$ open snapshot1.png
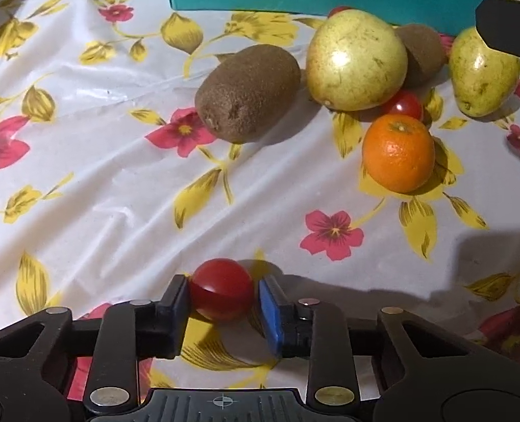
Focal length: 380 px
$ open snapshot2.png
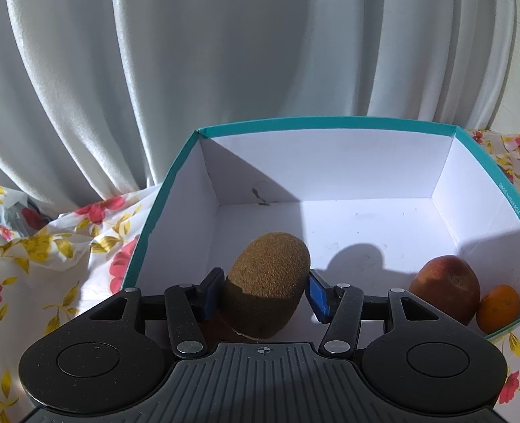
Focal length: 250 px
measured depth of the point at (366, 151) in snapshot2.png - 23.4 cm
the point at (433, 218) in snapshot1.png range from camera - 19.9 cm
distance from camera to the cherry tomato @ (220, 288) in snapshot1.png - 14.0 cm
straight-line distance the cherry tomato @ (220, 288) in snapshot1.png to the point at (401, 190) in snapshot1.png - 11.1 cm
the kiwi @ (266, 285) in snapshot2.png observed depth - 11.7 cm
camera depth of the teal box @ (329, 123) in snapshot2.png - 21.9 cm
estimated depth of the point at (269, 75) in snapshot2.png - 29.0 cm
